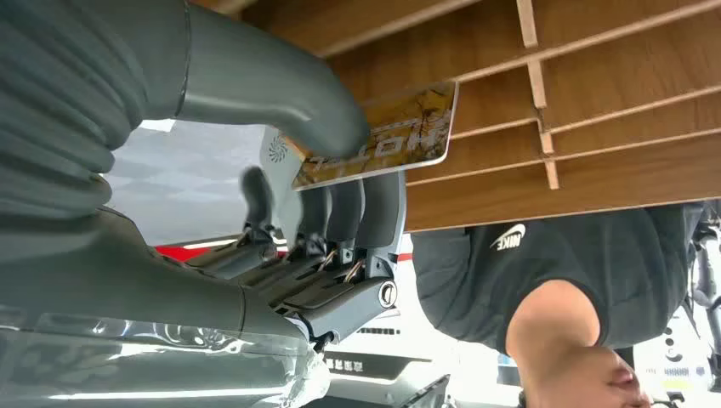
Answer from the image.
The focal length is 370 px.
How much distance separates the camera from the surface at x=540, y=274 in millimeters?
555 mm
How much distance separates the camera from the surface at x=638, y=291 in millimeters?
563 mm
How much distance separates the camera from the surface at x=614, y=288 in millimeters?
557 mm
